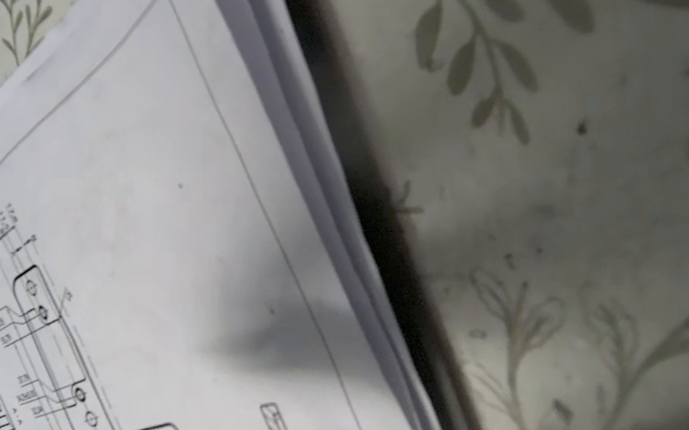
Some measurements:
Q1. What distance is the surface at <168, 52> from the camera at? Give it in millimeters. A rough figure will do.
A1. 106

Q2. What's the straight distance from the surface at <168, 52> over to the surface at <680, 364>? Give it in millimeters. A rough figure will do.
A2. 103

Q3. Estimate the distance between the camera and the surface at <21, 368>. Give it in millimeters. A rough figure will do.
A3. 163

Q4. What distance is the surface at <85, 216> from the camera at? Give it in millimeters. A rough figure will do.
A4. 131

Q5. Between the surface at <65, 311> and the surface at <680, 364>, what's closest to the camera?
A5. surface at <680, 364>

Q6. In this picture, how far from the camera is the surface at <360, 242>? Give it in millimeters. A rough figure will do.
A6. 96

